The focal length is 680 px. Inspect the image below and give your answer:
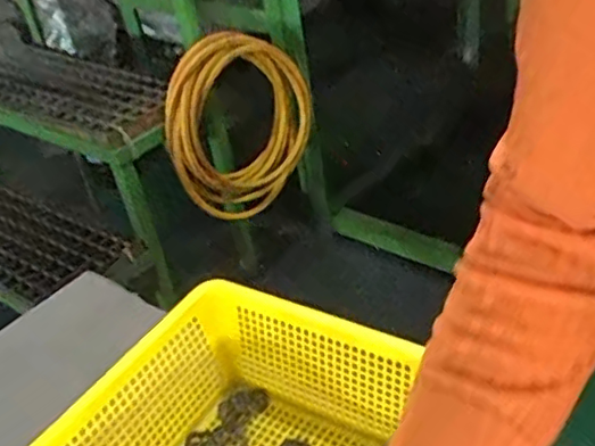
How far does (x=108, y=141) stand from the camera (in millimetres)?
1335

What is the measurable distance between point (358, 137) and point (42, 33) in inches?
40.36

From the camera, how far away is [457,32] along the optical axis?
236.3 centimetres

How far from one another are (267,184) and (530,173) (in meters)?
1.369

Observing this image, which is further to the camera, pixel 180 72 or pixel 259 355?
pixel 180 72

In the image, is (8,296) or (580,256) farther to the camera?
(8,296)

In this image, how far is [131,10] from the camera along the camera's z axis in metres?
2.184

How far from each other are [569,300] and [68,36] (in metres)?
2.313

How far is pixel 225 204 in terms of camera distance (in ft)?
5.382

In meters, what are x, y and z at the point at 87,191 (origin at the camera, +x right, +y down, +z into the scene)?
(-0.592, -0.085, 1.968)

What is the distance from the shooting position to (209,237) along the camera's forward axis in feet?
5.717

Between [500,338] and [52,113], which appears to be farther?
[52,113]

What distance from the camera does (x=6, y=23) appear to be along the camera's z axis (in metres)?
2.644

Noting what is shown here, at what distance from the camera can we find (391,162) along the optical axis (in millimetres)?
2257

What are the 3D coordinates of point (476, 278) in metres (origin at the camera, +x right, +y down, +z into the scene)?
(0.088, 0.027, 0.329)

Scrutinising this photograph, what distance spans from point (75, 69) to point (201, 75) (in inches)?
16.64

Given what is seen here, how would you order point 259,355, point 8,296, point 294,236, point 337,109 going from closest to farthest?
1. point 259,355
2. point 8,296
3. point 294,236
4. point 337,109

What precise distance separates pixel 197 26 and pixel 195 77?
0.589ft

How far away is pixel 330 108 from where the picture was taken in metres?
2.086

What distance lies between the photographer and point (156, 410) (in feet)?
1.847

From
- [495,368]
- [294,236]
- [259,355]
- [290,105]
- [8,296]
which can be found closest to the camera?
[495,368]

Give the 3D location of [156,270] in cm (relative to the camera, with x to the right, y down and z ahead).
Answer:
(-32.2, 11.0, 157.6)

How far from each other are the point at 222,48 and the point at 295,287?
2.396 ft
